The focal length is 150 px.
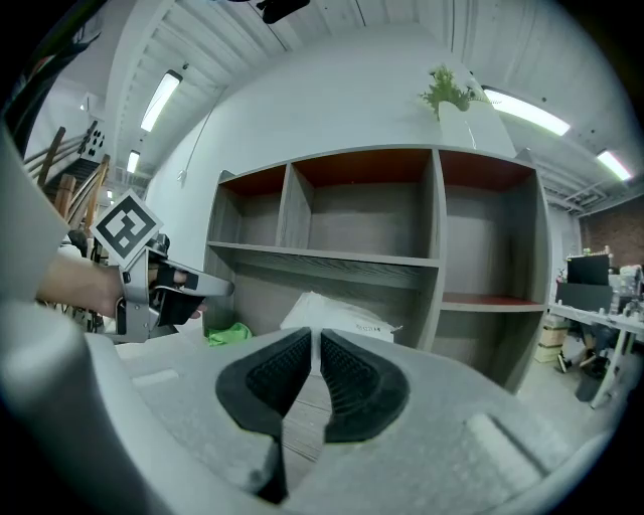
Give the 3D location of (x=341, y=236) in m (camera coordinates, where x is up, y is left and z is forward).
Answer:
(0.050, -0.054, 0.400)

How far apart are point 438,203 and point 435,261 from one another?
9.6 cm

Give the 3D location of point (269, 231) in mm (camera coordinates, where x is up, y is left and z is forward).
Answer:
(80, 175, 493)

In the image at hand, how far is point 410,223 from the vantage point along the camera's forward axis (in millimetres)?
335

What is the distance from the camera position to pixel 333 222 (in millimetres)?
411

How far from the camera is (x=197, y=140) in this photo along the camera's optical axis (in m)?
0.951

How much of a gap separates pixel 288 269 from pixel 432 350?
0.441 metres

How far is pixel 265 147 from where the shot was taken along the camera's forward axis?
0.550 metres

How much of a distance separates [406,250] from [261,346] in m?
0.358

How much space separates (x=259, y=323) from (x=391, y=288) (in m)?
0.444

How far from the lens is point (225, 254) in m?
0.499

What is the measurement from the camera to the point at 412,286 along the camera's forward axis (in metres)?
0.312

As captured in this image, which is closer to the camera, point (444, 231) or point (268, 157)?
point (444, 231)

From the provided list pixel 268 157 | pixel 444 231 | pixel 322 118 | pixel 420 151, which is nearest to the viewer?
pixel 444 231

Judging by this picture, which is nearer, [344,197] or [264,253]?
[344,197]

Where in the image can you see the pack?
(338, 311)

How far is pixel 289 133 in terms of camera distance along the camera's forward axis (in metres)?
0.506

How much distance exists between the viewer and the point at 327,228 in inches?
16.42
